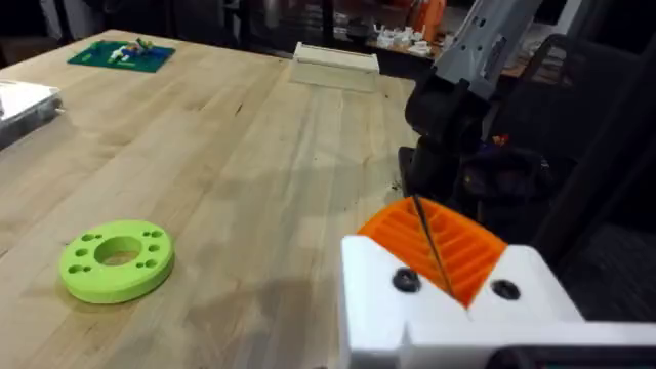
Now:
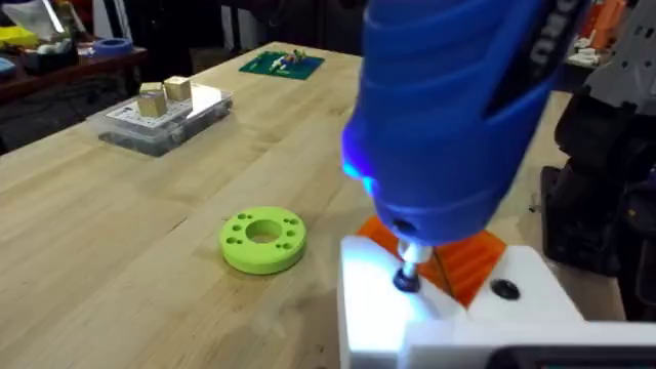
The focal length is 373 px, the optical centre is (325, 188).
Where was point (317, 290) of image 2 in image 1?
[193, 307]
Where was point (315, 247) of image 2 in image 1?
[185, 259]
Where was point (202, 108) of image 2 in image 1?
[18, 109]
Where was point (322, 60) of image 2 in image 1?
[173, 51]
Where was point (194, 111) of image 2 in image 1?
[6, 113]
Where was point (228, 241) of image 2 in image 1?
[70, 270]
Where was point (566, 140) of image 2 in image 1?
[415, 122]
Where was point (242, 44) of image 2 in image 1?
[72, 33]
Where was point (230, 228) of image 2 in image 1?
[72, 254]
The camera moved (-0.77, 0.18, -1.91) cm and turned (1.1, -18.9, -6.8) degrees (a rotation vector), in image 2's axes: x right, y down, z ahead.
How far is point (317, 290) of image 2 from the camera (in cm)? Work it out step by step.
Match in image 1: (193, 307)
Lens distortion: small
Corrected for the turn = (193, 307) rotated by (-1.1, 18.9, 6.8) degrees = (308, 299)
Shift in x = 308 - 317 = -9 px, too small to triangulate
Depth ≈ 35.7 cm
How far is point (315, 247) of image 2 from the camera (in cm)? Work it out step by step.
Match in image 1: (185, 259)
Lens distortion: small
Corrected for the turn = (185, 259) rotated by (-1.1, 18.9, 6.8) degrees = (306, 253)
Shift in x = 306 - 315 = -9 px, too small to triangulate
Depth ≈ 40.3 cm
